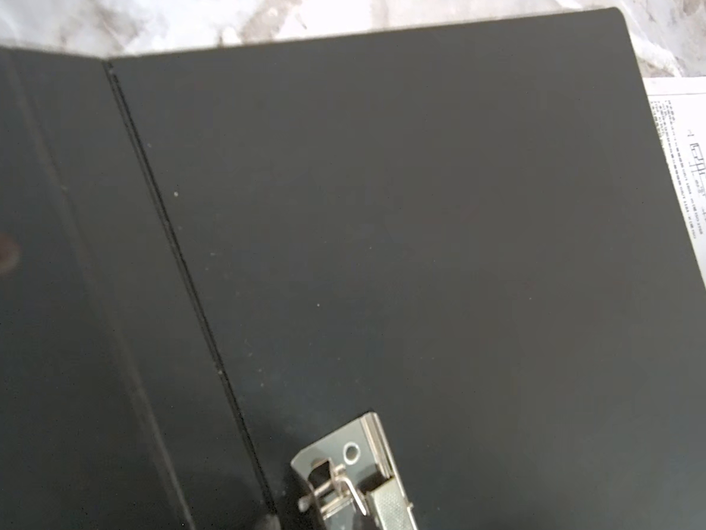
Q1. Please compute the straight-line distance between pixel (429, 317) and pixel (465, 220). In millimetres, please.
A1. Measured in 3D, the distance from pixel (429, 317) to pixel (465, 220) is 37 mm.

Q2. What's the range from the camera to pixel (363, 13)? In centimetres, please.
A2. The range from the camera to pixel (363, 13) is 14.4 cm.

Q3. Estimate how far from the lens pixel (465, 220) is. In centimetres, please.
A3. The z-distance from the camera to pixel (465, 220) is 14.7 cm.

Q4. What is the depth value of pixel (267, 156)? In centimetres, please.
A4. From where the picture was taken, pixel (267, 156) is about 11.4 cm away.

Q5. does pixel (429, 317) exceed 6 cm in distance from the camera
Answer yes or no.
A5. yes

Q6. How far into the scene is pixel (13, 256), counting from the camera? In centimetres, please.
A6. Looking through the camera, pixel (13, 256) is about 7.8 cm away.

